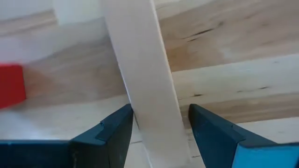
[request] Which is nearer the gripper, the red block at x=9, y=86 or the plain light-wood block at x=149, y=80? Format: JSON
[reply] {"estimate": "plain light-wood block"}
